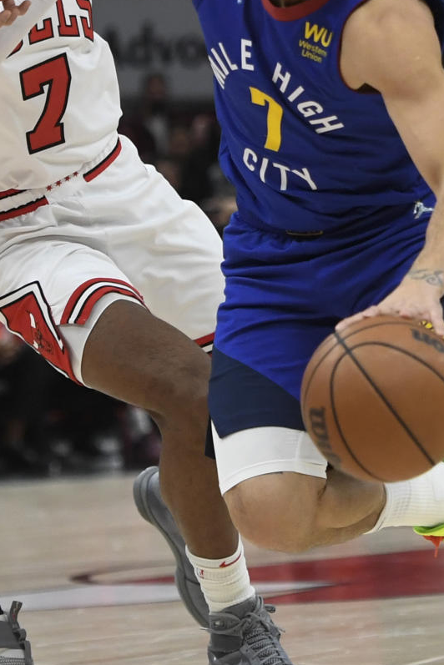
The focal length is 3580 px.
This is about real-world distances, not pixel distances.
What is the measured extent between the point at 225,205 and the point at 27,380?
9.68 ft

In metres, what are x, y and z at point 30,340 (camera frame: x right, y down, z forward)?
(-0.48, 0.02, 8.97)

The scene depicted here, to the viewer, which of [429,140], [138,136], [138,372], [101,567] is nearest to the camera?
[429,140]

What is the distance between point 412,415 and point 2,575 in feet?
24.0

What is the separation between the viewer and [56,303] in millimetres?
8611

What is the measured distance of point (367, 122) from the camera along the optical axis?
7.39 m

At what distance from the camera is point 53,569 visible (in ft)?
45.7

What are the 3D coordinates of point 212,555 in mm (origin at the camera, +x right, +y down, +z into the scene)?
(-22, 517, 8326)

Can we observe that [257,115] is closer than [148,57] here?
Yes

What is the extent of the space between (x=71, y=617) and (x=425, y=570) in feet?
6.73

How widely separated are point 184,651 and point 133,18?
2193cm

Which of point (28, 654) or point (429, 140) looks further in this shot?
point (28, 654)

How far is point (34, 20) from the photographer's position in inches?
326

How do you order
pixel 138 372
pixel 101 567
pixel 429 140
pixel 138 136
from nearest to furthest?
pixel 429 140 → pixel 138 372 → pixel 101 567 → pixel 138 136

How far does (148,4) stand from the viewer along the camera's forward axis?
31.5 metres

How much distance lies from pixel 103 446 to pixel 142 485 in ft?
57.0

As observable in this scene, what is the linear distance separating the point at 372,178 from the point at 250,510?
761 millimetres

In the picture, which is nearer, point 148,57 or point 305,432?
point 305,432

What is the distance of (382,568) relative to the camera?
12989 millimetres

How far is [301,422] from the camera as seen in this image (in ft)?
25.4

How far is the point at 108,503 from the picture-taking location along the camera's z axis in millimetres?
20059

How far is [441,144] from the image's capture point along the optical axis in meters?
6.66

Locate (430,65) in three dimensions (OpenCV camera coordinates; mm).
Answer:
(400, -513, 6860)
